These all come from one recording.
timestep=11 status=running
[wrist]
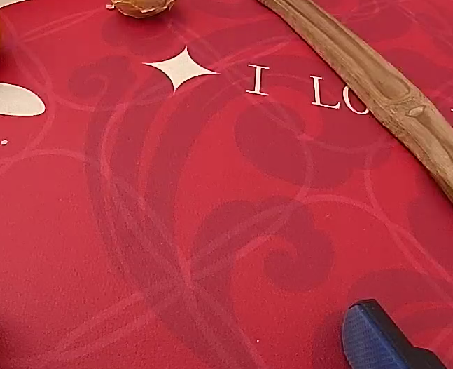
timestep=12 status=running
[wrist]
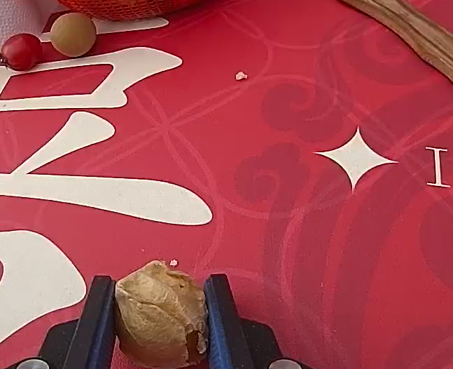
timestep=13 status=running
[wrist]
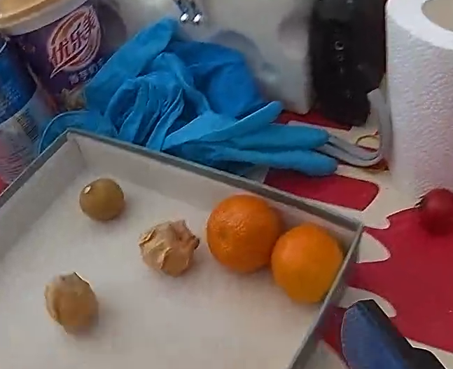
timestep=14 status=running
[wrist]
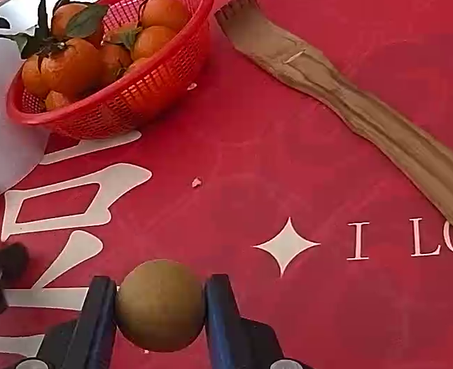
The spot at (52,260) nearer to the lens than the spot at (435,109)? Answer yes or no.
no
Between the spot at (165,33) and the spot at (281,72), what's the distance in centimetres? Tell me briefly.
That's roughly 8.9 cm.
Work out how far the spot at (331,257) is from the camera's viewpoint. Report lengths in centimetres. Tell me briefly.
About 17.4 cm.
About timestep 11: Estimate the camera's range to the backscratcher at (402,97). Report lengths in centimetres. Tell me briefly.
The backscratcher at (402,97) sits about 16.7 cm away.
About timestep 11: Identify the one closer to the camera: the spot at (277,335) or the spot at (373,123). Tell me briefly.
The spot at (277,335) is nearer the lens.
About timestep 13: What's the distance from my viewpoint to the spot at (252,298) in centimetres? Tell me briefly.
20.8 cm.
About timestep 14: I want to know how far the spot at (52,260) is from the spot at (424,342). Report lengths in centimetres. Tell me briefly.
Close to 19.7 cm.
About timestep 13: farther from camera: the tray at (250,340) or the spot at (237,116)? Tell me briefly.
The spot at (237,116) lies farther out.
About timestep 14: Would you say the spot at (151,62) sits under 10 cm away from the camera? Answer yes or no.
no
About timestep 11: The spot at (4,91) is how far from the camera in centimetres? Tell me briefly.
That's 15.4 cm.
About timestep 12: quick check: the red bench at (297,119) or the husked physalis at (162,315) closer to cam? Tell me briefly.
The closer one is the husked physalis.
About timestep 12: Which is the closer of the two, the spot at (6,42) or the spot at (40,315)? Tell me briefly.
Looks like the spot at (40,315).
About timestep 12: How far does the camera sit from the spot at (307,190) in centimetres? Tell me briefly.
The depth is 14.9 cm.
